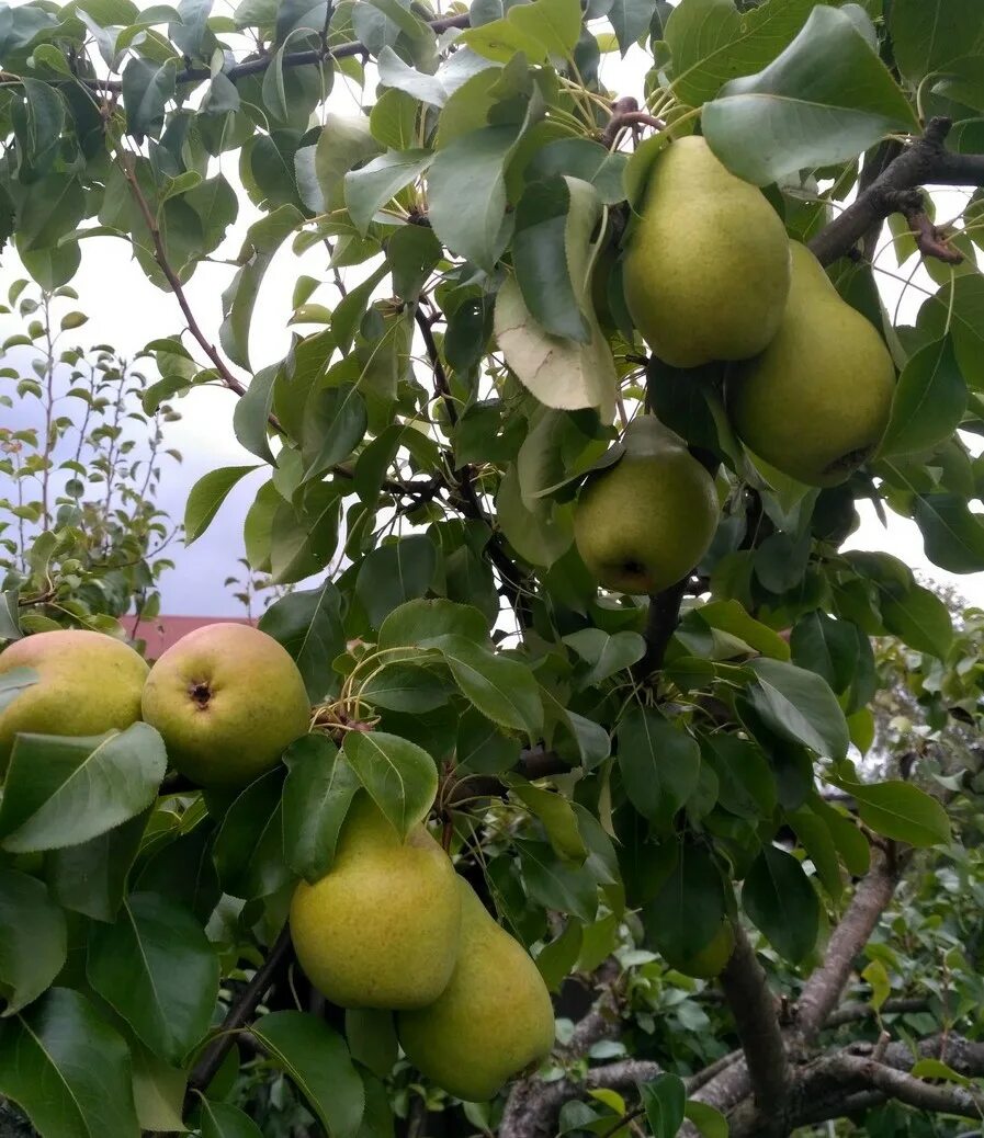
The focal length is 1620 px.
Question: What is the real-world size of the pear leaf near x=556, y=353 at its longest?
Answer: 3.5 inches

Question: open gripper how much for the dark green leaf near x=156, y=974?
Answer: 1.9 inches

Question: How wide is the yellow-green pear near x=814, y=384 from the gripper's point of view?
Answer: 2.6 inches

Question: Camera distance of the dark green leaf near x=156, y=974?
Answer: 25.1 inches

